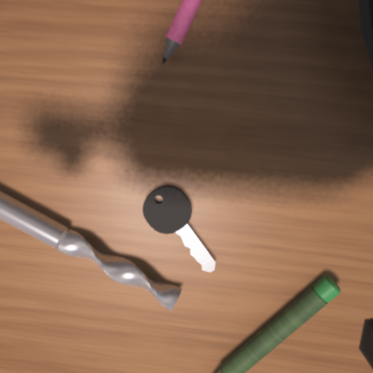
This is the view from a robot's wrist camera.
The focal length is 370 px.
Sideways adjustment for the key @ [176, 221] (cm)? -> 0.7 centimetres to the right
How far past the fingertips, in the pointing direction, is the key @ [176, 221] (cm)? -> 7.7 centimetres
